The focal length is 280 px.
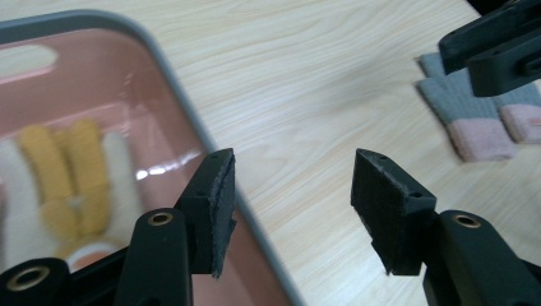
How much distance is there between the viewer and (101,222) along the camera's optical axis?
0.16 meters

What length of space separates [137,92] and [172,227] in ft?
0.63

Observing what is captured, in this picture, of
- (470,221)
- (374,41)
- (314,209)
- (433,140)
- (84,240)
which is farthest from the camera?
(374,41)

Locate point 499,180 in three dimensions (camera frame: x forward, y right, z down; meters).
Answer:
(0.323, 0.269, 0.032)

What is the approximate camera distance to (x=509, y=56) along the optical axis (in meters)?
0.13

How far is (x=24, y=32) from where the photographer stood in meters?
0.16

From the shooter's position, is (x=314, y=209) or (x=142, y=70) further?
(x=314, y=209)

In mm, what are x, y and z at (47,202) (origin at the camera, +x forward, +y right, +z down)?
(165, -134, 29)

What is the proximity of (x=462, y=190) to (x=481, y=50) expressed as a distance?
0.19 m

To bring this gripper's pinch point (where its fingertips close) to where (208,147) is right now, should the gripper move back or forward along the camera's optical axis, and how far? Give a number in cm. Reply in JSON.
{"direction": "forward", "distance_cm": 3.9}

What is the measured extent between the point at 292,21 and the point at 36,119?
0.28 metres

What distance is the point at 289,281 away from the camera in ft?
0.45

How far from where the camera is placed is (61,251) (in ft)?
0.48

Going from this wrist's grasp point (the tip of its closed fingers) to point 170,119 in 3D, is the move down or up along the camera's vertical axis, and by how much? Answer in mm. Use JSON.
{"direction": "up", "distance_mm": 31}

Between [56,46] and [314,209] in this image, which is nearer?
[56,46]

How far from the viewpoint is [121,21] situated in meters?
0.17

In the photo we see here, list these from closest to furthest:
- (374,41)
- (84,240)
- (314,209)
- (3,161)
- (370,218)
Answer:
(370,218) < (84,240) < (3,161) < (314,209) < (374,41)

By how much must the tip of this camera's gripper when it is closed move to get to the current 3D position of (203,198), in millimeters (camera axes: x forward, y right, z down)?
(-43, -27, 4)

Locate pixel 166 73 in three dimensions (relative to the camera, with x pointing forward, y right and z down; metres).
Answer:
(0.164, -0.062, -0.047)

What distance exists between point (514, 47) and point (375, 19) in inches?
11.25

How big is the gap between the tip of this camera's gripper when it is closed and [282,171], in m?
0.14

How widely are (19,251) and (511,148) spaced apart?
456 millimetres

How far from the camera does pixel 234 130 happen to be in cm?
26.2

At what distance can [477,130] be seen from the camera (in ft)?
1.05

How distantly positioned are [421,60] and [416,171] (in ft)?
0.53

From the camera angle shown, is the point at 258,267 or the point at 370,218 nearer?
the point at 370,218

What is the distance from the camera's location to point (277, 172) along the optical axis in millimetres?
256
